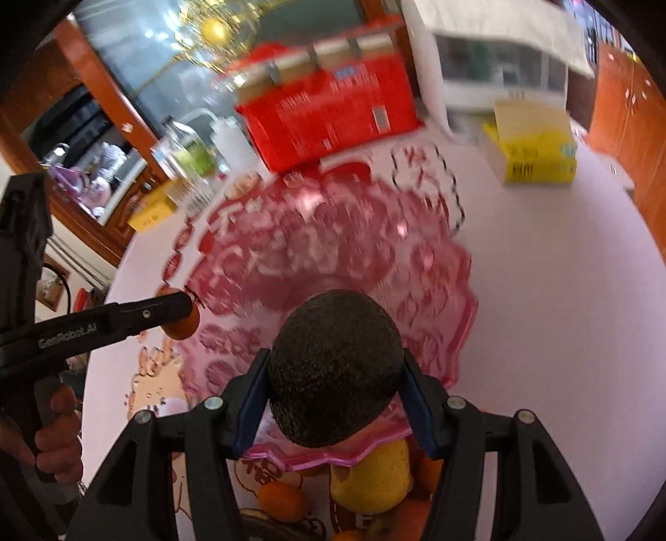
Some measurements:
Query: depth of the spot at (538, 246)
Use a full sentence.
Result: Looking through the camera, the spot at (538, 246) is about 8.6 in away.
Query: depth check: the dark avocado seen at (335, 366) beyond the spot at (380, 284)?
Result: no
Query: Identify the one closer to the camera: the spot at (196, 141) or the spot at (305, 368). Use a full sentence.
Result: Of the spot at (196, 141) and the spot at (305, 368), the camera is closer to the spot at (305, 368).
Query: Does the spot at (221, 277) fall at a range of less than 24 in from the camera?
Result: yes
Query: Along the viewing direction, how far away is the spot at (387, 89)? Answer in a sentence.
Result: The distance from the camera to the spot at (387, 89) comes out to 12.1 in.
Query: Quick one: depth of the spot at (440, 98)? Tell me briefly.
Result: The depth of the spot at (440, 98) is 10.9 in.
